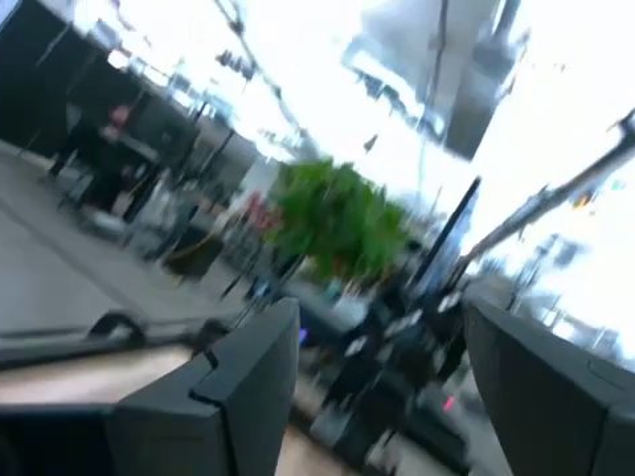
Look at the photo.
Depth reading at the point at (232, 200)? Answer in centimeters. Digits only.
422
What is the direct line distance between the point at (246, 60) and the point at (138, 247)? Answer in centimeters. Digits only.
201
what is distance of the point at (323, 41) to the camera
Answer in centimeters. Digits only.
388
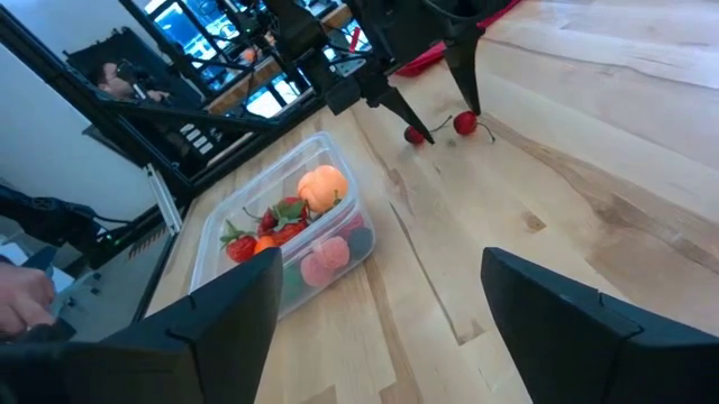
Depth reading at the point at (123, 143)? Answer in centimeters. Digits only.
65
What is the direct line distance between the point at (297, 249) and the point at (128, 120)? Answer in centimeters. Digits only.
55
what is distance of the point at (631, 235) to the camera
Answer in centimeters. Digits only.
21
